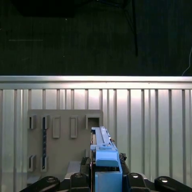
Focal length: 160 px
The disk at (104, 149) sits 0.14 m from the camera.
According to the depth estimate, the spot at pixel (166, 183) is 0.10 m from the camera.
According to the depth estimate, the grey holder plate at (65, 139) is 0.43 m from the camera.
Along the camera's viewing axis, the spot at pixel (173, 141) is 0.45 m out.
